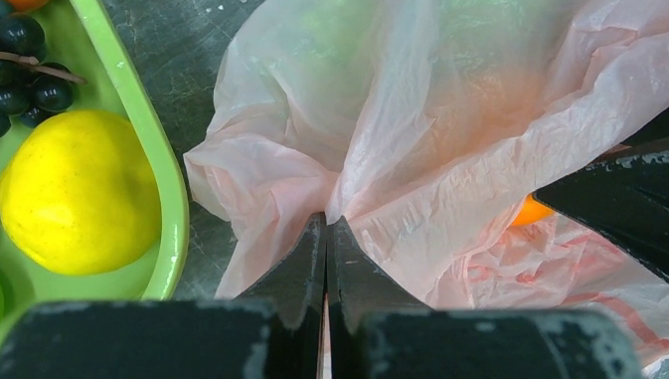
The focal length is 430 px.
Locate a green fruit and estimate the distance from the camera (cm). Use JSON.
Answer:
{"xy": [333, 21], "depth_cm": 16.7}

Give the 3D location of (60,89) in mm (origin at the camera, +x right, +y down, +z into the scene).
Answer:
(-136, -50, 210)

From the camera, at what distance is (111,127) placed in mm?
190

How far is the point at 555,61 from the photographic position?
158 millimetres

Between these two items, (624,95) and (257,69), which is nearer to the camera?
(624,95)

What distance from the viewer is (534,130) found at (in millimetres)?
142

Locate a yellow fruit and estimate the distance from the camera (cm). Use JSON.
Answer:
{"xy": [76, 192], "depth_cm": 17.2}

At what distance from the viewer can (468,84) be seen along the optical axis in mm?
166

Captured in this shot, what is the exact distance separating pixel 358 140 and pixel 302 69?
1.67 inches

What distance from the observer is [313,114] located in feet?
0.54

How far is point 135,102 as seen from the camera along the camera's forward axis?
6.31 inches

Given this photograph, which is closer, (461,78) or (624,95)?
(624,95)

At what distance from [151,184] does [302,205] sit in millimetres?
93

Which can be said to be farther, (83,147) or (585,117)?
(83,147)

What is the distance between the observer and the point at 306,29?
0.17 m

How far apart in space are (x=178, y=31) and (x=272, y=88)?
0.11 meters

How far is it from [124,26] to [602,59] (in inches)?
9.38

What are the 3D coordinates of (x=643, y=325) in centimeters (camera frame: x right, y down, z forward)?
(15.8, 6.9, 22.1)

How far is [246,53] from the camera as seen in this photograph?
6.56 inches
